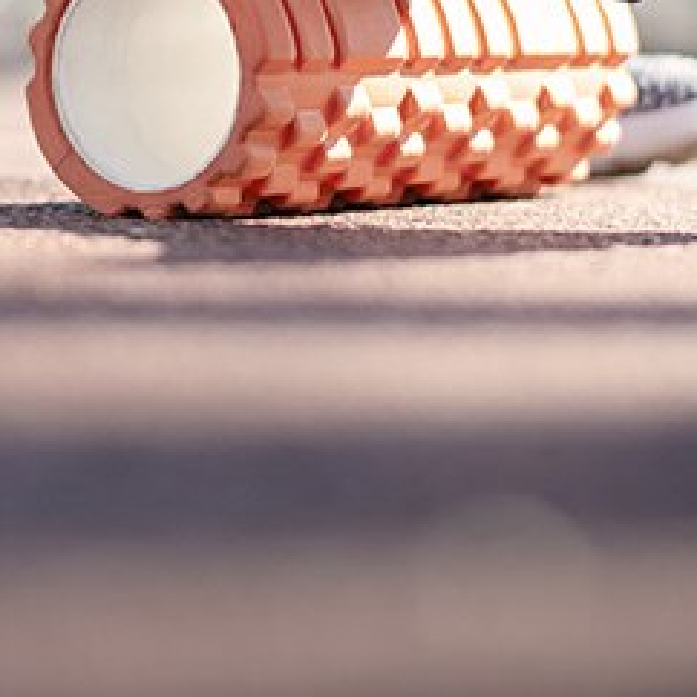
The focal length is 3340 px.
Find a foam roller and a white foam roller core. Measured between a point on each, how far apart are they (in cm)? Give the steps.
Foam roller: at (321, 70), depth ~ 156.6 cm
White foam roller core: at (145, 73), depth ~ 166.1 cm
Gap across the image ~ 8.2 cm
Depth gap = 166.1 - 156.6 = 9.5 cm
Distance = sqrt(gap across the image**2 + depth gap**2) = sqrt(8.2**2 + 9.5**2) = 12.5 cm
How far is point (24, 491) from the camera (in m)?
1.07
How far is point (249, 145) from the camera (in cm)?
155.3
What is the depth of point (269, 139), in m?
1.55
